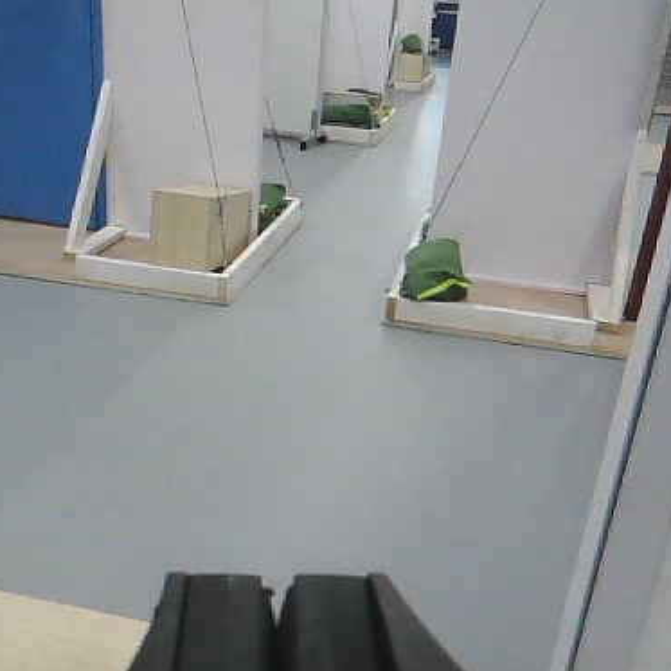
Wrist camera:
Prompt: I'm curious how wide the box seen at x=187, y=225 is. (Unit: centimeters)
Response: 27.1 centimeters.

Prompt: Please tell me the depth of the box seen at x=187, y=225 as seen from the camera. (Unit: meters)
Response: 2.850 meters.

